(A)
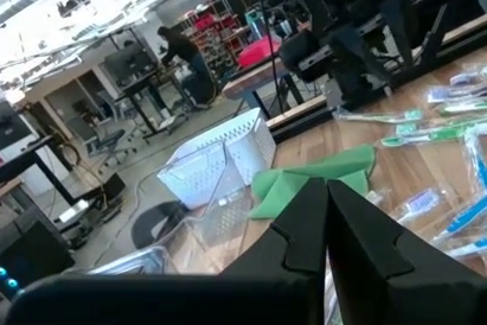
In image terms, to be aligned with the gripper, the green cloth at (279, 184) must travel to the right.
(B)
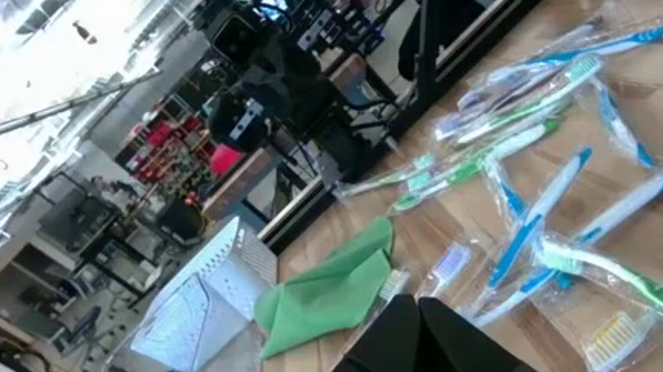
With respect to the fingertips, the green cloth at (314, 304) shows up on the left side of the frame.
